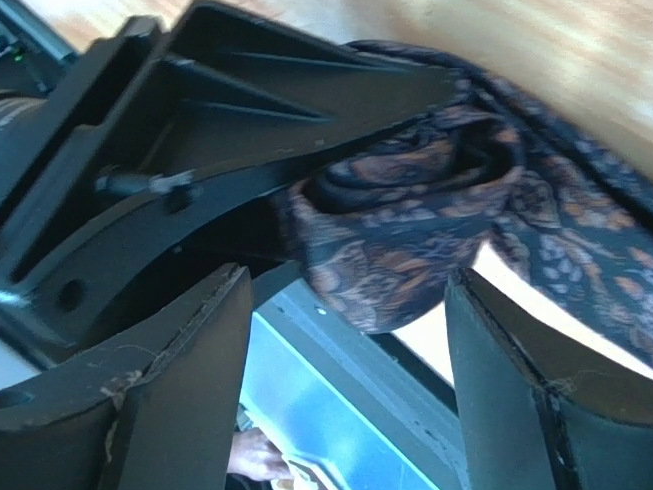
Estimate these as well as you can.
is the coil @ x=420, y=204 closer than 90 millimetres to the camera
No.
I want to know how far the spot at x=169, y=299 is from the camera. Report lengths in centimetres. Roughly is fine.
Looks like 20 centimetres.
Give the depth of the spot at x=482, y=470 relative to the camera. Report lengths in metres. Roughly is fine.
Roughly 0.11 metres from the viewpoint.
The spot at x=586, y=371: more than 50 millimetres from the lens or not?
Yes.
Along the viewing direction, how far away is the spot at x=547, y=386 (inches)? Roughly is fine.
Close to 3 inches.
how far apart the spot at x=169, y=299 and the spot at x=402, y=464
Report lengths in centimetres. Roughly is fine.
I get 32 centimetres.
